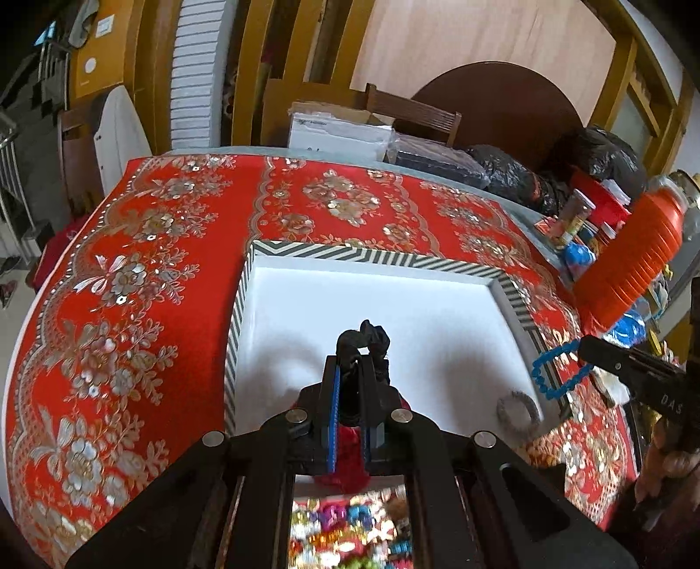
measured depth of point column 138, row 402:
6.2 in
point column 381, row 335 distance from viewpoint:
5.6 in
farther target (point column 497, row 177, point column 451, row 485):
point column 497, row 177
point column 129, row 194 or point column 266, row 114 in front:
point column 129, row 194
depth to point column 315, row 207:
15.2 in
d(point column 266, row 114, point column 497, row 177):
33.3 in
